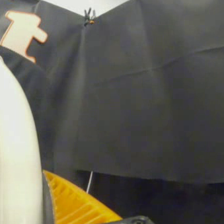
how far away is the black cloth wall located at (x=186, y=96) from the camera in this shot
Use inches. I'd say 21.9 inches.
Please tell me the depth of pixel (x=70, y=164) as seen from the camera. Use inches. 32.6 inches, roughly.
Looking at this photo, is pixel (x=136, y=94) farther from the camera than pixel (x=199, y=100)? yes
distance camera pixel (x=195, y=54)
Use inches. It's 21.6 inches away.
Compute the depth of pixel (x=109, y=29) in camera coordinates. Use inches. Pixel (x=109, y=29) sits about 32.7 inches away.
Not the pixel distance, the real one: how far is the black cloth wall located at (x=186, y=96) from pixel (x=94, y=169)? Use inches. Straight line: 16.6 inches.
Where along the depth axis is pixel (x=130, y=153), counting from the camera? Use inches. 25.7 inches or so.
